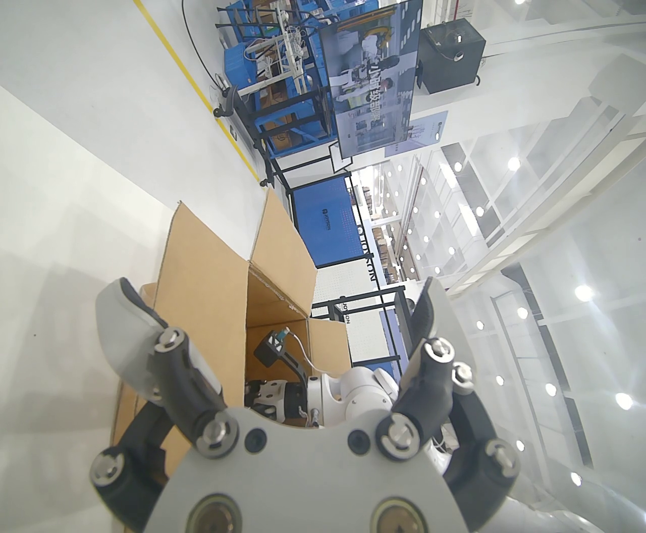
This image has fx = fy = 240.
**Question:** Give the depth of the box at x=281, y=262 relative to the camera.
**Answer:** Approximately 38.3 centimeters.

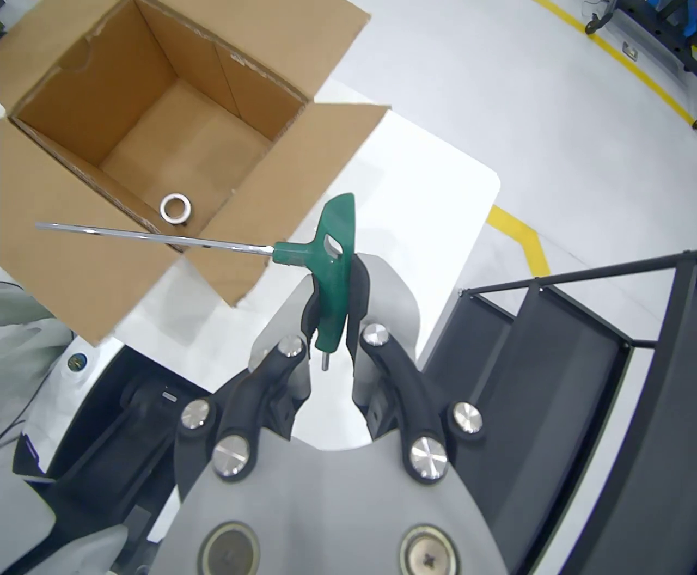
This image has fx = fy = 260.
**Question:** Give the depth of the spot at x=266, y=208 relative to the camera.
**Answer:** Approximately 24.0 centimeters.

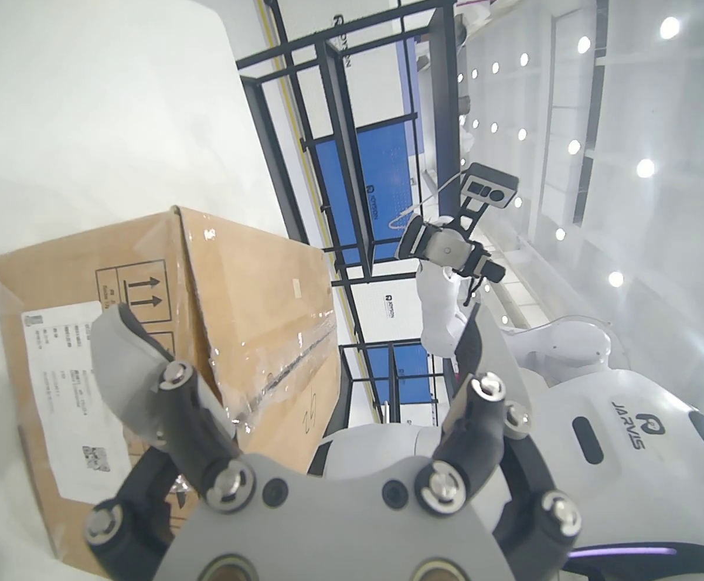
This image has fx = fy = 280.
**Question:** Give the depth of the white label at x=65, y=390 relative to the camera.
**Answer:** Approximately 15.7 centimeters.

